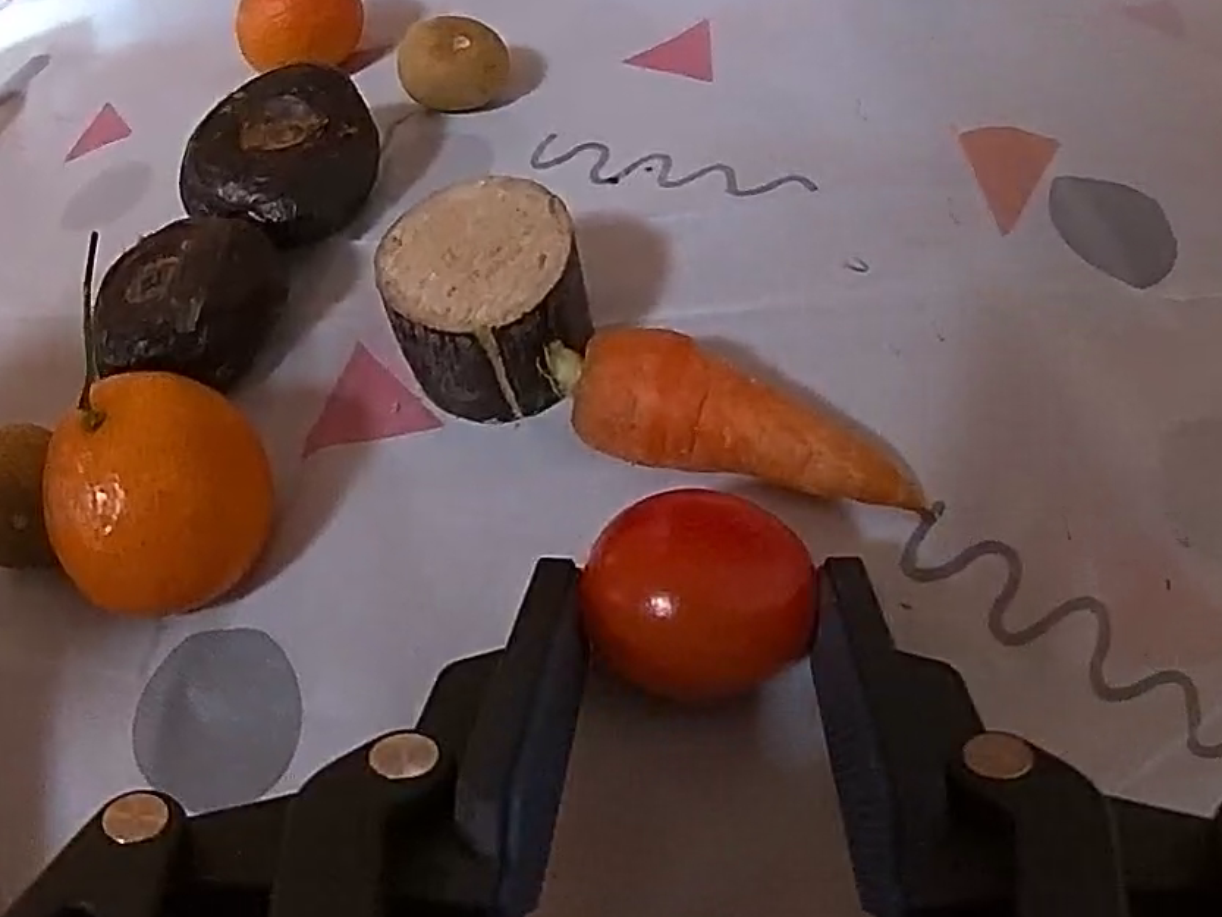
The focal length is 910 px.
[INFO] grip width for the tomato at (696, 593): 1.2 inches
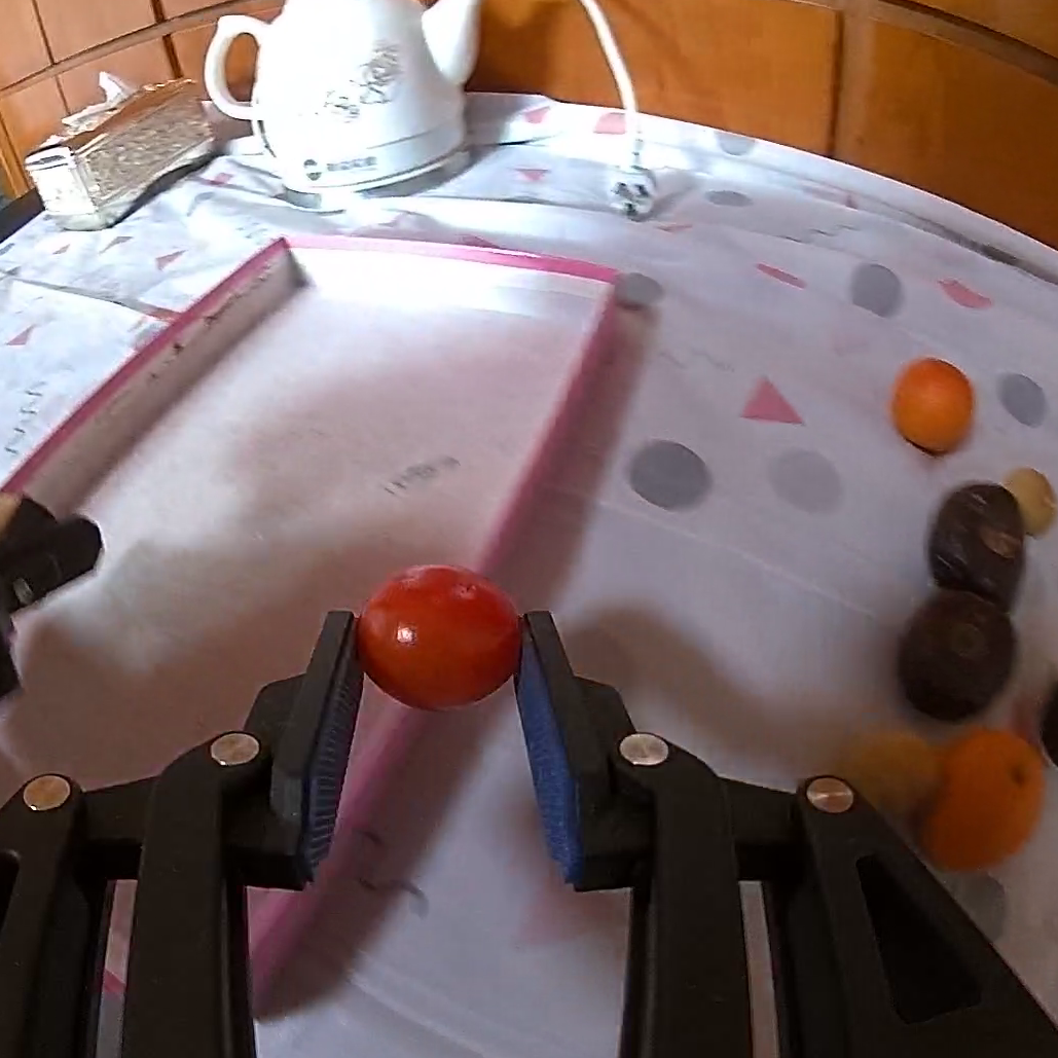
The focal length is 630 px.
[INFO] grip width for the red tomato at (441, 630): 1.2 inches
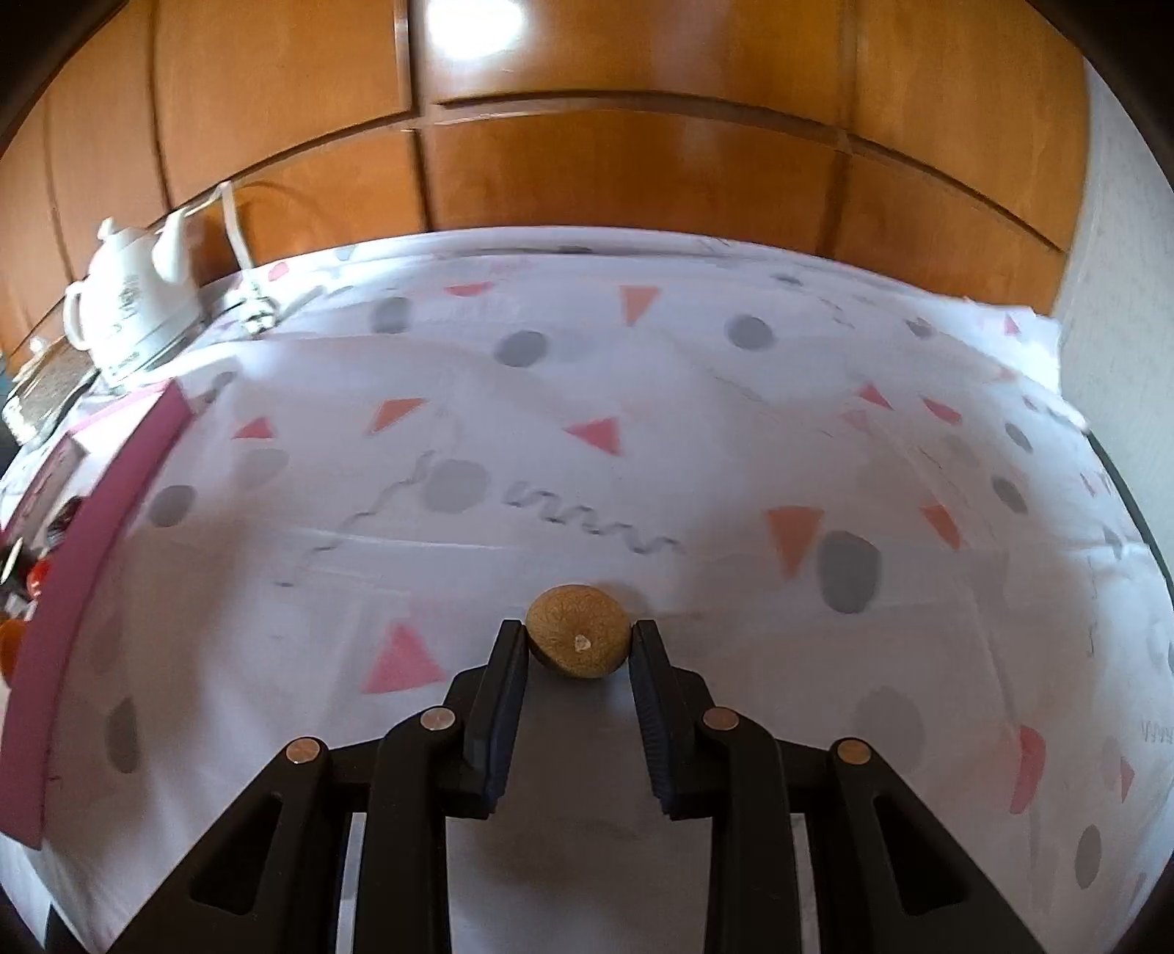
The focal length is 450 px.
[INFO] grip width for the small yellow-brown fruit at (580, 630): 1.0 inches
